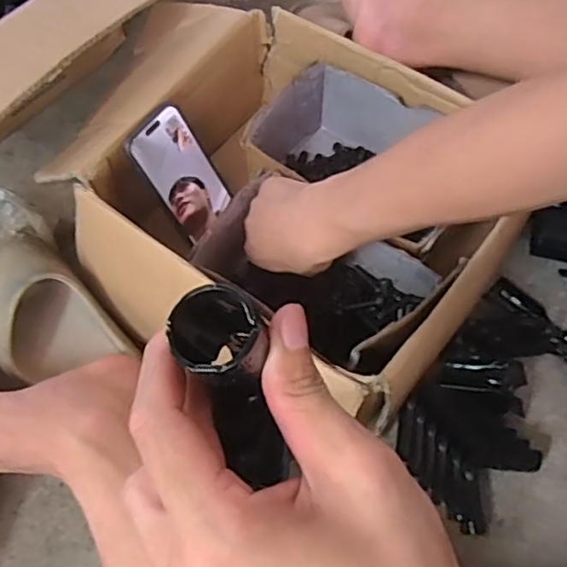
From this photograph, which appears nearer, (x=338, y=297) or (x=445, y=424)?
(x=445, y=424)

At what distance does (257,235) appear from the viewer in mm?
531

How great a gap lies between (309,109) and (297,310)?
1.628ft

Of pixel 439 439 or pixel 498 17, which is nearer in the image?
pixel 439 439

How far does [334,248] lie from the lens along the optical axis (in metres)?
0.453

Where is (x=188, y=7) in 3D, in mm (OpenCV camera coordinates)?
(-105, -308, 643)

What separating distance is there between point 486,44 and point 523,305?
0.880 ft

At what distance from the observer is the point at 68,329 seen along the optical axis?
543 millimetres

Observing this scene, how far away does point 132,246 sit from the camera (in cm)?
50.2

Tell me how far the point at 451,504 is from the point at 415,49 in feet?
1.488

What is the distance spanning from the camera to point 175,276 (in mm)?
489

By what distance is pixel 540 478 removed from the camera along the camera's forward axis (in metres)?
0.550

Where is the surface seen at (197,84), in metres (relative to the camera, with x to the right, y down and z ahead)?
(-0.090, -0.207, 0.608)

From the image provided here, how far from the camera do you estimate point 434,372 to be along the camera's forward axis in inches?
21.60

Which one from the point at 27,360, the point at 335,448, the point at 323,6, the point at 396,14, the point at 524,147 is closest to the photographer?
the point at 335,448

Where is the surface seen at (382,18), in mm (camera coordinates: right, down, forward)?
(108, -295, 662)

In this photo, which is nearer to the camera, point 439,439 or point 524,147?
point 524,147

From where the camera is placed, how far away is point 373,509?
19.0 centimetres

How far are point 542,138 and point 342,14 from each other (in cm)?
48.3

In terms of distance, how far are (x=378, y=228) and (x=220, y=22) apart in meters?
0.332

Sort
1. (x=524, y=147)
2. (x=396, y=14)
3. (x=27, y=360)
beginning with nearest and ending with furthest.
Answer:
(x=524, y=147) → (x=27, y=360) → (x=396, y=14)

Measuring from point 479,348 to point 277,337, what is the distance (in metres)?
0.395

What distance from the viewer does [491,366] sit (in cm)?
54.2
